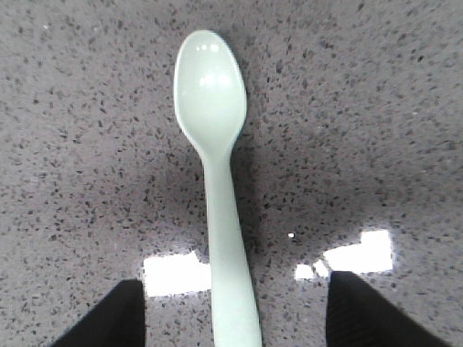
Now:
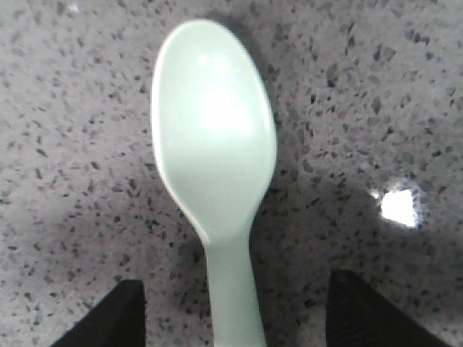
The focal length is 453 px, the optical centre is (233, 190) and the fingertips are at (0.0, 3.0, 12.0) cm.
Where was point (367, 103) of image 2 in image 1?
[299, 82]
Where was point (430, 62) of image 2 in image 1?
[334, 59]
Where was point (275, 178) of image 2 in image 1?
[246, 127]
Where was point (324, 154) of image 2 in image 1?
[275, 112]
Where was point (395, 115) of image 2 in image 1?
[315, 90]
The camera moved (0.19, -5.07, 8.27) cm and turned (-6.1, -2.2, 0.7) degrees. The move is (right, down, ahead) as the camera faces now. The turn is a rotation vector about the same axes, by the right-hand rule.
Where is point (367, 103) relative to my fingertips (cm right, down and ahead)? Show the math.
Same point in image 1: (299, 82)
Lens distortion: small
Corrected for the turn = (299, 82) rotated by (6.1, 2.2, -0.7) degrees = (318, 28)
Shift in y = 28 - 103 = -75 px
Pixels from centre = 28 - 190 = -162 px
Depth = (focal length · move down - pixels from centre · move ahead) / shift = (453 · (-5.07) - (-162) · 8.27) / (-75) = (-2296.71 - (-1339.74)) / (-75) = -956.97 / (-75) = 12.8 cm
Right of the camera = (x - centre x) · depth / focal length = (367 - 233) · 12.8 / 453 = 3.8 cm
Down from the camera = (y - centre y) · depth / focal length = (103 - 190) · 12.8 / 453 = -2.5 cm
From the fingertips = (right, down, depth) - fingertips = (3.8, -2.5, 12.8) - (0.0, 3.0, 12.0) = (3.8, -5.5, 0.8) cm
Between the fingers? no
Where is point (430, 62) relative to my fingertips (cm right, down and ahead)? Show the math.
Same point in image 1: (334, 59)
Lens distortion: small
Corrected for the turn = (334, 59) rotated by (6.1, 2.2, -0.7) degrees = (355, 2)
Shift in x = 355 - 430 = -75 px
Pixels from centre = 355 - 233 = 122 px
Depth = (focal length · move right - pixels from centre · move ahead) / shift = (453 · 0.19 - 122 · 8.27) / (-75) = (86.07 - 1008.94) / (-75) = -922.87 / (-75) = 12.3 cm
Right of the camera = (x - centre x) · depth / focal length = (430 - 233) · 12.3 / 453 = 5.3 cm
Down from the camera = (y - centre y) · depth / focal length = (62 - 190) · 12.3 / 453 = -3.5 cm
From the fingertips = (right, down, depth) - fingertips = (5.3, -3.5, 12.3) - (0.0, 3.0, 12.0) = (5.3, -6.5, 0.3) cm
Between the fingers? no
